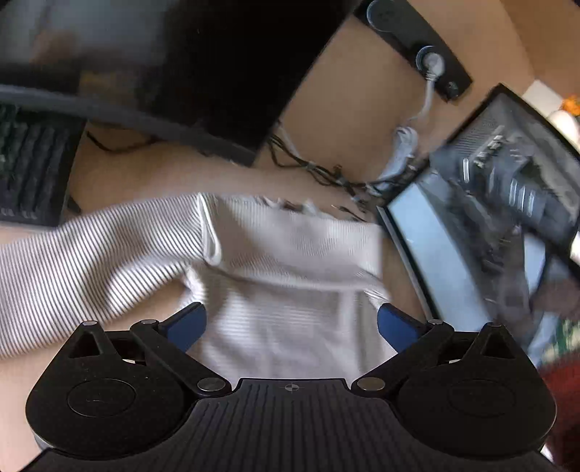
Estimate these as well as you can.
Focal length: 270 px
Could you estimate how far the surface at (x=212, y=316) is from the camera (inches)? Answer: The camera is 9.2in from the surface at (x=212, y=316).
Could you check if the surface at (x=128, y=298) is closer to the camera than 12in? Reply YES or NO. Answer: YES
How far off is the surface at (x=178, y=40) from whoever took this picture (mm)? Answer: The depth is 152mm.
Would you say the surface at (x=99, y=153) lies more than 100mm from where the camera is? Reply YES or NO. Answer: YES
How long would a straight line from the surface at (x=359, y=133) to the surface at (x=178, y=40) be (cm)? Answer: ~40.2cm
